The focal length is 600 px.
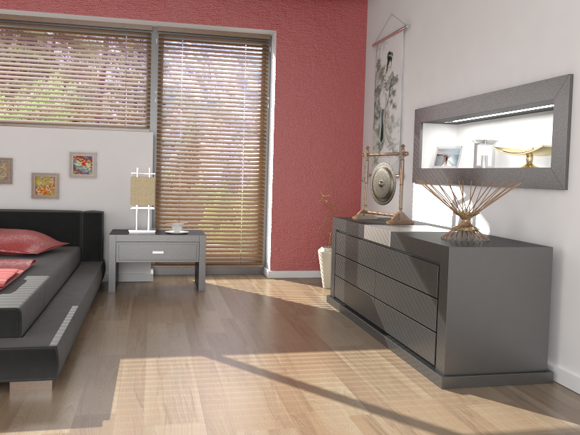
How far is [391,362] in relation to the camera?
9.65 ft

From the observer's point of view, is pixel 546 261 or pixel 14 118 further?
pixel 14 118

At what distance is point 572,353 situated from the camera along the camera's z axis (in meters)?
2.65

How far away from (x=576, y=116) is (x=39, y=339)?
247 cm

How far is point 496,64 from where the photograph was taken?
3240 mm

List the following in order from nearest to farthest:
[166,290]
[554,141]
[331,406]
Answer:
[331,406] < [554,141] < [166,290]

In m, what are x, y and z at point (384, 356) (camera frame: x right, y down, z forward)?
(0.47, 0.69, 3.03)

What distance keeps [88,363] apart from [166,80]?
293cm

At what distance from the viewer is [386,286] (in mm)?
3254

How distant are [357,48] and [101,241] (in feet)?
8.81

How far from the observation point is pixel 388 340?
3161mm

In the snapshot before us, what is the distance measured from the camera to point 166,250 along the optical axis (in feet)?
14.6

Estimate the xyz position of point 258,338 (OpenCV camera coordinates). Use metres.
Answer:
(-0.17, 0.66, 3.27)

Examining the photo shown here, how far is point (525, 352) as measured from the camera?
269 centimetres

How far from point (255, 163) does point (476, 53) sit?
7.64 ft

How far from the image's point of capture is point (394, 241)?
315cm

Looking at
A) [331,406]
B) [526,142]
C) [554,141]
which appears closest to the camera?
[331,406]

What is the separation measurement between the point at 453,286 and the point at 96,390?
1.54 m

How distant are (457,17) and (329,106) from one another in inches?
66.9

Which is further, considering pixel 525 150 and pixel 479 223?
pixel 479 223

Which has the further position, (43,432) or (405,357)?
(405,357)

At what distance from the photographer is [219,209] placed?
5.24 metres

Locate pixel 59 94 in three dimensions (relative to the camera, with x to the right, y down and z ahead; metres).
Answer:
(-1.90, -1.01, 4.92)
